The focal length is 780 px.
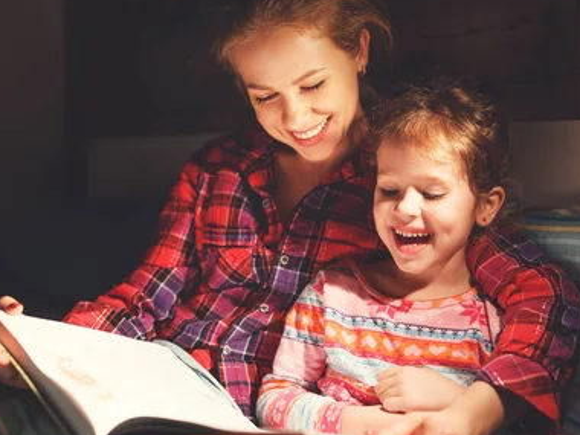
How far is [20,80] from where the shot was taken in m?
2.42

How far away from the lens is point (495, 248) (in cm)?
104

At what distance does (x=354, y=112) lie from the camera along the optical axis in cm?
125

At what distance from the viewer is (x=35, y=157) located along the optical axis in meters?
2.46

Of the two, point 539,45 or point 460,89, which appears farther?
point 539,45

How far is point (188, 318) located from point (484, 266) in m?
0.55

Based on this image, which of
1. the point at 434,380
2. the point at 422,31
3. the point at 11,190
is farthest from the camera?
the point at 11,190

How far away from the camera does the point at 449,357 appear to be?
982 mm

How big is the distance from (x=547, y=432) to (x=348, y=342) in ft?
0.90

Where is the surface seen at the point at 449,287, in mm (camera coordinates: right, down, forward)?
(215, 95, 1043)

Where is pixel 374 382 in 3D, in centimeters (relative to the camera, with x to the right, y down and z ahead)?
(11, 21, 100)

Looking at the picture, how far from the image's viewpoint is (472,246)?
107 centimetres

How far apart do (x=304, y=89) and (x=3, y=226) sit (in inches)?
58.9

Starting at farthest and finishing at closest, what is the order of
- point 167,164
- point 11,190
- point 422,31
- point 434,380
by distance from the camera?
point 11,190
point 167,164
point 422,31
point 434,380

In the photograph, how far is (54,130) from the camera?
2490 mm

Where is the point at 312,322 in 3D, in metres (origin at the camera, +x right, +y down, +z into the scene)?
(0.03, 0.15, 1.08)

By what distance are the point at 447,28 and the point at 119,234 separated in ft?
2.64

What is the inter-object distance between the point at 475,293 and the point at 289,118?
15.5 inches

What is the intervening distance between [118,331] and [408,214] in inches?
23.6

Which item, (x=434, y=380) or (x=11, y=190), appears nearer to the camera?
(x=434, y=380)

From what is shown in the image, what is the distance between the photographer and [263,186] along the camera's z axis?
1.34 meters

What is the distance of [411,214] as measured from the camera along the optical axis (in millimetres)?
976

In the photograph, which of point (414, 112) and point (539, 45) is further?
point (539, 45)
